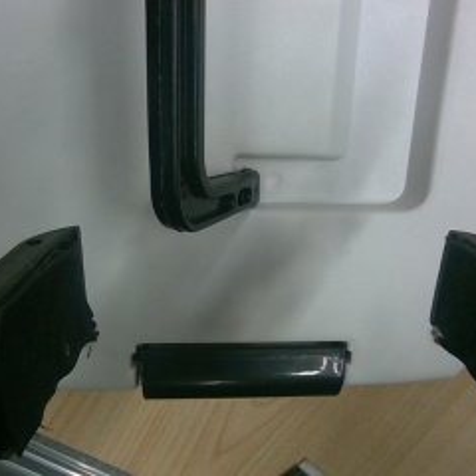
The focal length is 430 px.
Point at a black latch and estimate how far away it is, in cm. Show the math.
Location: (242, 367)
Endpoints: (137, 371), (346, 368)
Size in pixels = √((346 − 137)² + (371 − 368)²) = 209 px
Real size ≈ 6.8 cm
Distance from the camera = focal length × real size / size in pixels = 430 × 6.8 / 209 = 14.0 cm
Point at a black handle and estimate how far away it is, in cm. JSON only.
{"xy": [183, 127], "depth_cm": 8.4}
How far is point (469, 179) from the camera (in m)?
0.130
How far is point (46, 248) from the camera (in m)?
0.086
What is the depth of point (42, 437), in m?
0.171
